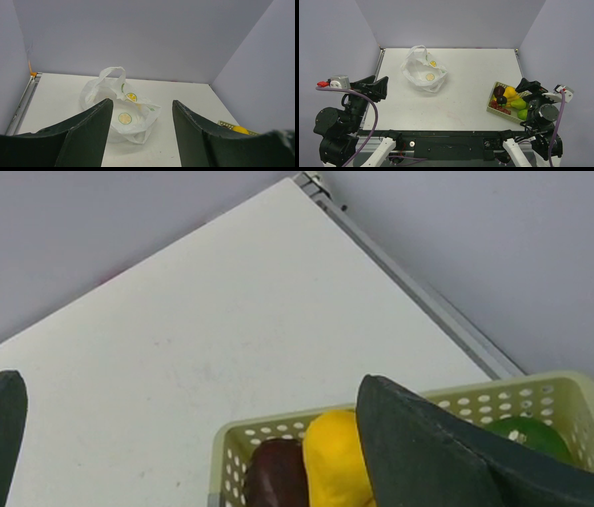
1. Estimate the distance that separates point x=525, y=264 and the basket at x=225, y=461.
29.5 centimetres
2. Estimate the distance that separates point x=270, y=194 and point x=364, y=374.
34.2 centimetres
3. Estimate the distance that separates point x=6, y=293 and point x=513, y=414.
64.0 centimetres
